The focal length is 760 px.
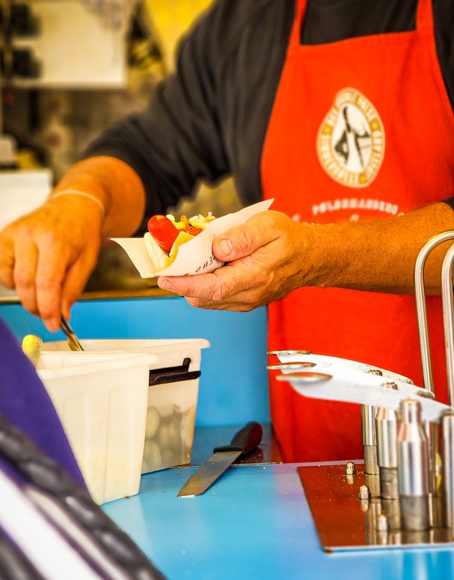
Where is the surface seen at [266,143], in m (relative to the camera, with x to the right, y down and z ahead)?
(0.10, -0.37, 1.92)

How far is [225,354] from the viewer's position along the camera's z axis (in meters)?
1.81

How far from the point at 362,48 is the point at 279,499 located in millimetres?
1172

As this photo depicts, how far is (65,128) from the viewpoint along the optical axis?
405cm

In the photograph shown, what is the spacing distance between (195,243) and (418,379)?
0.79 meters

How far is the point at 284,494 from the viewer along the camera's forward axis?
3.45 feet

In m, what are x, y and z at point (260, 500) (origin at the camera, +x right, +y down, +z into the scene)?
(0.05, 0.28, 1.03)

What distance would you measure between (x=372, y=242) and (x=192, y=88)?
1029 mm

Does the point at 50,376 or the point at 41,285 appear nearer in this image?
the point at 50,376

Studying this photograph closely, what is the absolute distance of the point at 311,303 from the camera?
178 cm

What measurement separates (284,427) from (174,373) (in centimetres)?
53

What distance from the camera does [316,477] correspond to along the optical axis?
112cm

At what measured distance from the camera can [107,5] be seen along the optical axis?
3.87 metres

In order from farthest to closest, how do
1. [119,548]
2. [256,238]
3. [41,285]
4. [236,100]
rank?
[236,100]
[41,285]
[256,238]
[119,548]

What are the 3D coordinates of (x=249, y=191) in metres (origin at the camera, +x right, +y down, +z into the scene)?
(0.06, -0.26, 2.04)

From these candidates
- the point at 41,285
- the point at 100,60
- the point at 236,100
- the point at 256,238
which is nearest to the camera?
the point at 256,238

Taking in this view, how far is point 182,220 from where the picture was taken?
3.81 ft

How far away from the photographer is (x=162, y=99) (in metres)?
2.25

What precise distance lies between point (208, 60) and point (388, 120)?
63cm

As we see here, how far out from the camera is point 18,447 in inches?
16.0

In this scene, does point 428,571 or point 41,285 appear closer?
point 428,571

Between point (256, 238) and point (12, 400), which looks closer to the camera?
point (12, 400)

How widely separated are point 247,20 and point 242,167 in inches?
15.5
